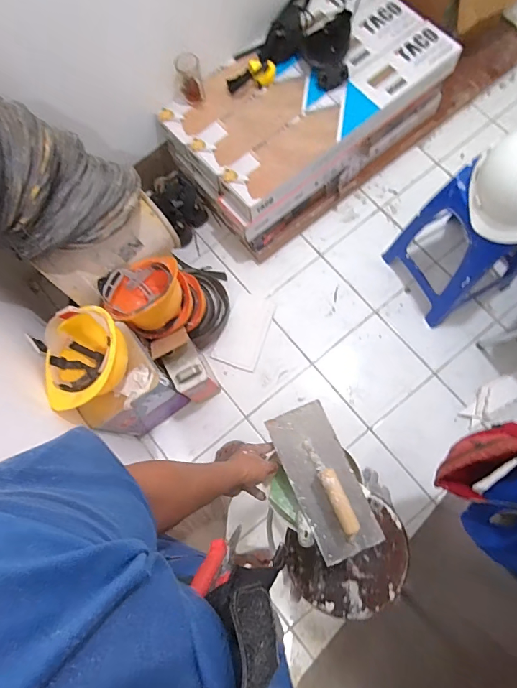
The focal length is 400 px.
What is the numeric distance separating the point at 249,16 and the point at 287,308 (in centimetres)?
96.0

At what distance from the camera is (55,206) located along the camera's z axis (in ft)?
3.41

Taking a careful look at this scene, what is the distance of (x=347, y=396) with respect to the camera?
4.501 ft

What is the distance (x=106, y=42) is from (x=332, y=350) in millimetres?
1170

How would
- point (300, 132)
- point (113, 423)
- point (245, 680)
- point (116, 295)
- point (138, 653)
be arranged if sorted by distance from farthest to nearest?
1. point (300, 132)
2. point (116, 295)
3. point (113, 423)
4. point (245, 680)
5. point (138, 653)

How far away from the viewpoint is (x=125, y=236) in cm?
120.9

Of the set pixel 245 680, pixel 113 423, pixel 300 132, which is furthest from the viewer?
pixel 300 132

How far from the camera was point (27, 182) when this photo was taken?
968 mm

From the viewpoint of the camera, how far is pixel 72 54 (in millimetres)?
1218

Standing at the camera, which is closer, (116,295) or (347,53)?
(116,295)

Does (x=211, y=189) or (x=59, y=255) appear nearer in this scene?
(x=59, y=255)

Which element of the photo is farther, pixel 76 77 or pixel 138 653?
pixel 76 77

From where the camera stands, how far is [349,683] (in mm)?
866

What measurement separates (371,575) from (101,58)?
158.1cm

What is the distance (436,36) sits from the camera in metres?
1.38

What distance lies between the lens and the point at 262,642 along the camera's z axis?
9.62 inches

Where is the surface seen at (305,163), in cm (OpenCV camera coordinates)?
(15.3, -57.0, 132.4)

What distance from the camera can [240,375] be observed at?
1393 millimetres

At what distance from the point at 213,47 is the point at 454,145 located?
3.043 ft

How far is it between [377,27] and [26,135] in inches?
46.67

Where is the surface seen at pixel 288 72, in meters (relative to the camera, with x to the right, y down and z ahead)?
(0.101, -0.889, 1.390)

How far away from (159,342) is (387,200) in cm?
99.8

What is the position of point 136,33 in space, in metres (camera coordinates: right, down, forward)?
(-0.371, -0.942, 1.303)
